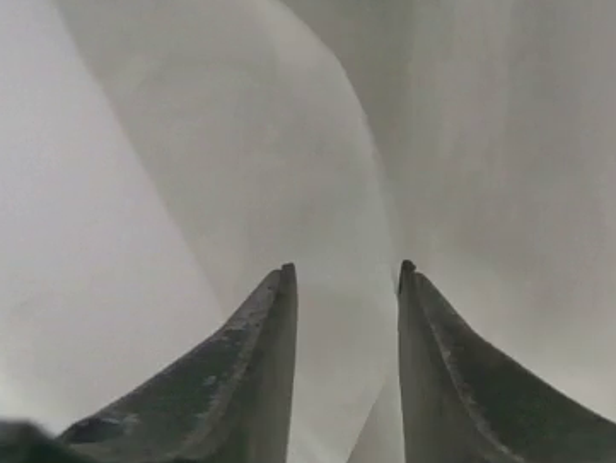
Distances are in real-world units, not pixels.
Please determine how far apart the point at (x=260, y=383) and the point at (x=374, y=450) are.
Roughly 15.3 cm

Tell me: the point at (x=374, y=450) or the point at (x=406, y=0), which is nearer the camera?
The point at (x=406, y=0)

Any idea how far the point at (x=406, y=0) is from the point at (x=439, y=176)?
Roughly 4.3 cm

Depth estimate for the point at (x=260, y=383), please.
Roughly 8.9 cm

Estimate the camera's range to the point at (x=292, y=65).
Roughly 20.7 cm

